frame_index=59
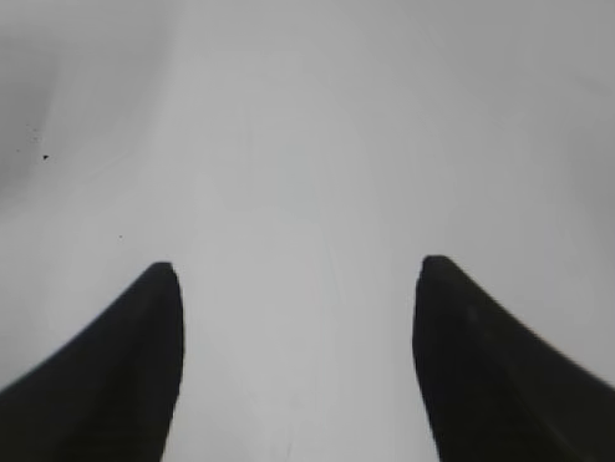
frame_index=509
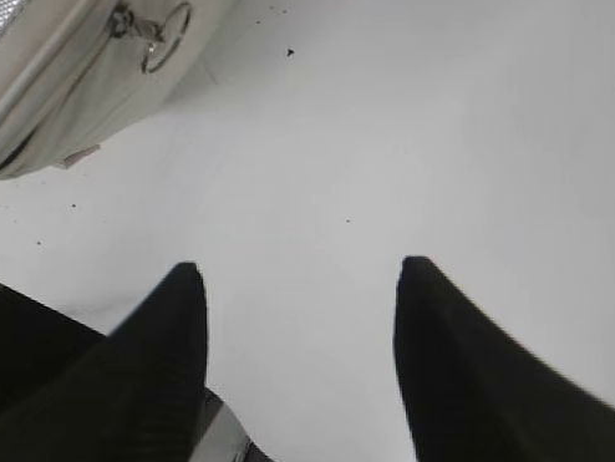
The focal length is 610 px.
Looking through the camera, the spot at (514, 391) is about 0.076 m away.
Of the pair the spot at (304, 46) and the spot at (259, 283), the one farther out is the spot at (259, 283).
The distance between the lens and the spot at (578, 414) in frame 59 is 0.072 m.
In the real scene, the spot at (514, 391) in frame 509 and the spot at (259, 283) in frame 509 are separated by 0.267 m, point to point.
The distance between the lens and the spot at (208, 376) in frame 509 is 0.366 m.
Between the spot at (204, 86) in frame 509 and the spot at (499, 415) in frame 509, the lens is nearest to the spot at (499, 415) in frame 509.
